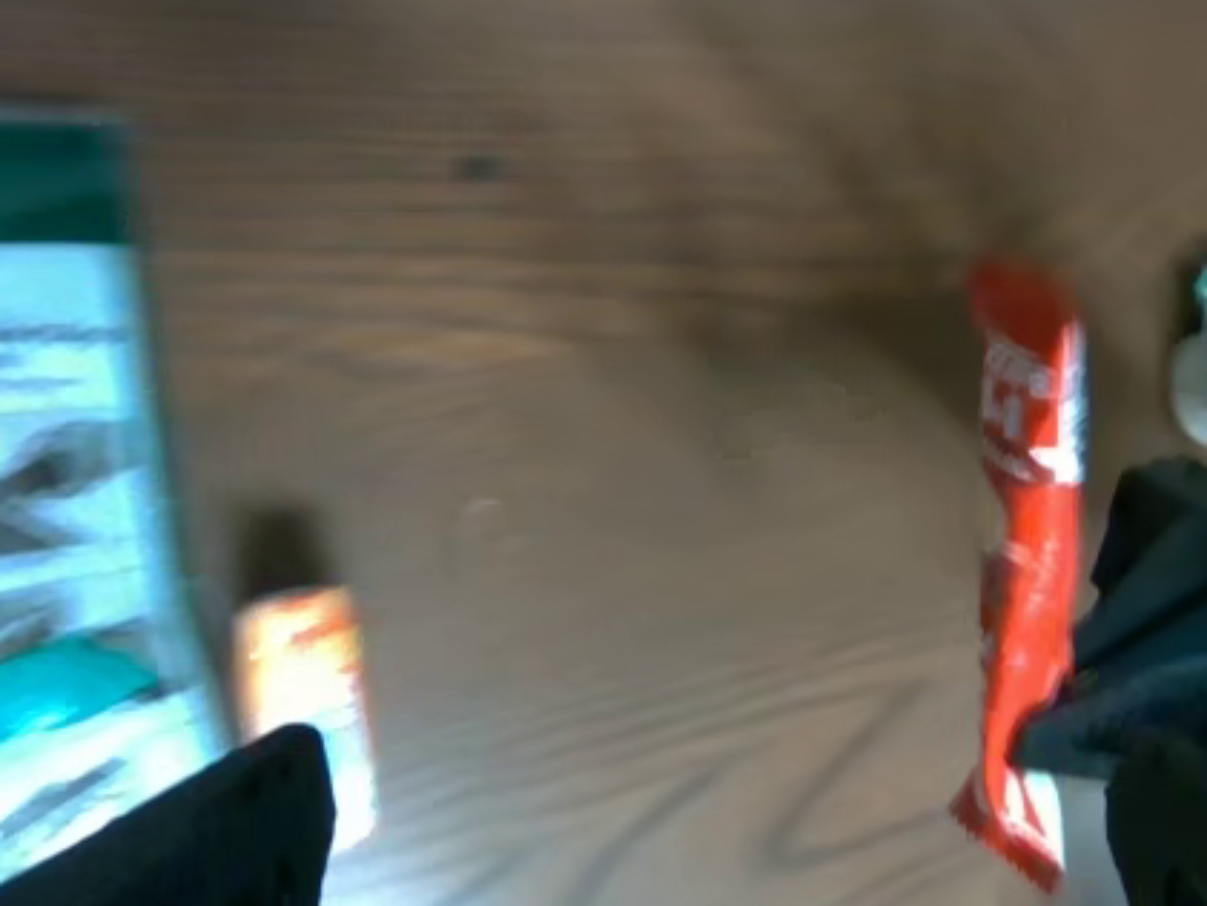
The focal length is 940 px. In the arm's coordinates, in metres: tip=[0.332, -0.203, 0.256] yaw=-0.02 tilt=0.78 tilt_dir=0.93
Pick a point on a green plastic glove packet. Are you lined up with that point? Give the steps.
Green plastic glove packet: pixel (4, 692)
Going straight down, the gripper lands at: (354, 653)
Error right in the image ≈ -0.086 m
Error up in the image ≈ -0.009 m
Image right, in the arm's axes = (cos(yaw), sin(yaw)) = (cos(-0.02), sin(-0.02)) = (1.000, -0.020)
Image up, in the arm's axes = (-sin(yaw), cos(yaw)) = (0.020, 1.000)
Move = error right × image right + error up × image up = -0.086 × (1.000, -0.020) + (-0.009) × (0.020, 1.000) = (-0.086, -0.007) m
Target = tip + move = (0.332, -0.203) + (-0.086, -0.007) = (0.246, -0.210) m
Length of the move = √((-0.086)² + (-0.007)²) = 0.086 m
Lined up (within 0.02 m)? 0.086 ≥ 0.02, so no
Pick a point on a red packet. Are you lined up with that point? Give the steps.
Red packet: pixel (1004, 807)
Going straight down, the gripper lands at: (354, 653)
Error right in the image ≈ 0.123 m
Error up in the image ≈ -0.031 m
Image right, in the arm's axes = (cos(yaw), sin(yaw)) = (cos(-0.02), sin(-0.02)) = (1.000, -0.020)
Image up, in the arm's axes = (-sin(yaw), cos(yaw)) = (0.020, 1.000)
Move = error right × image right + error up × image up = 0.123 × (1.000, -0.020) + (-0.031) × (0.020, 1.000) = (0.122, -0.033) m
Target = tip + move = (0.332, -0.203) + (0.122, -0.033) = (0.454, -0.236) m
Length of the move = √(0.122² + (-0.033)²) = 0.126 m
Lined up (within 0.02 m)? 0.126 ≥ 0.02, so no
